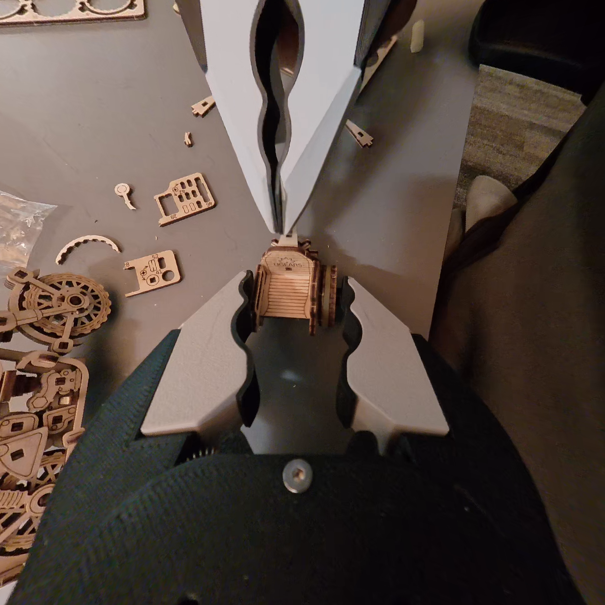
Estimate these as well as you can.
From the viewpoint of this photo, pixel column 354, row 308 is 10.6 cm away.
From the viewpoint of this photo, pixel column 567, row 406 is 11.7 cm away.
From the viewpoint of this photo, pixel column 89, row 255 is 15.6 cm away.
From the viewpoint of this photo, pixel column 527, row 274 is 14.4 cm away.
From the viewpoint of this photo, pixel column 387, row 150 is 19.2 cm away.
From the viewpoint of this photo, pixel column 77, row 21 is 20.3 cm away.
